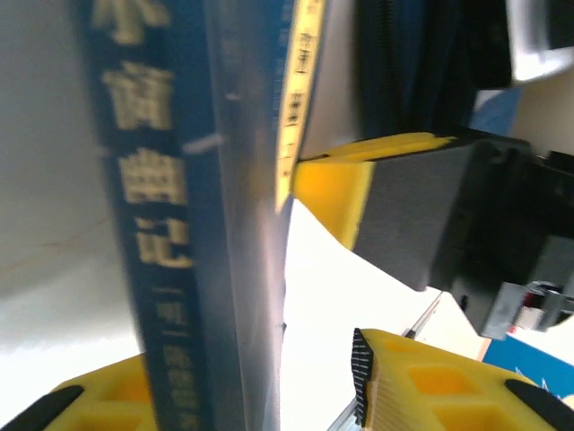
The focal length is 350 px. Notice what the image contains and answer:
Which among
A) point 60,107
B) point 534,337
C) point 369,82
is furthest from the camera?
point 534,337

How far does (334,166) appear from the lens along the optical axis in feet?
0.45

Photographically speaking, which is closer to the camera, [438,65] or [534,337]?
[438,65]

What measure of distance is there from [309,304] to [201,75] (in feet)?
0.71

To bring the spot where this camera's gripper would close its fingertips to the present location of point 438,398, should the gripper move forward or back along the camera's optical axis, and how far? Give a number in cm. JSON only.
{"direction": "back", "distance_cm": 3.5}

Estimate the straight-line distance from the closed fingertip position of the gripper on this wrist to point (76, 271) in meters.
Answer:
0.07

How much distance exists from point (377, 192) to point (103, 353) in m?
0.11

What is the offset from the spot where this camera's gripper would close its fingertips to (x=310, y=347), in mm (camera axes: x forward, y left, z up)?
(174, -16, -65)

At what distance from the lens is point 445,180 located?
12.8cm

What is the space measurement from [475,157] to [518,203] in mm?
24

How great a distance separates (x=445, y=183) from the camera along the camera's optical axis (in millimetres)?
129

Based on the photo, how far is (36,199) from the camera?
8.6cm

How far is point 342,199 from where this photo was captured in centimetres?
13.5

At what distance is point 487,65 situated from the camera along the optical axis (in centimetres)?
15.5

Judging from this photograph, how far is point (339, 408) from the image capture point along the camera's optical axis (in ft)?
1.34

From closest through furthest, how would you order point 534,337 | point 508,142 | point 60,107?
point 60,107 < point 508,142 < point 534,337

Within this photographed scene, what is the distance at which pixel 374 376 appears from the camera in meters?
0.07

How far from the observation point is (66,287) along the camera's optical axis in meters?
0.10

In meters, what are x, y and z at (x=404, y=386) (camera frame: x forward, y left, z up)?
(0.062, -0.021, -0.031)

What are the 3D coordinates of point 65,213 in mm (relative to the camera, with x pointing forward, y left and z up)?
(92, 59, 0)

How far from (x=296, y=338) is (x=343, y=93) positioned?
0.16 meters

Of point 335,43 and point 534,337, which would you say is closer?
point 335,43

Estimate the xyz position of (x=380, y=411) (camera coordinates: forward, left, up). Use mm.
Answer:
(71, -19, -40)

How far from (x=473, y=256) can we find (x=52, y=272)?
0.14 metres

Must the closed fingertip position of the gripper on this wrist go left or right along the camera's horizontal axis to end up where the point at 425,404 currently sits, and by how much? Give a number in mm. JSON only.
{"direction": "right", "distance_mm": 21}

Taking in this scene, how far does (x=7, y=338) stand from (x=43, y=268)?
2.0 cm

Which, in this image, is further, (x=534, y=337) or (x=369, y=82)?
(x=534, y=337)
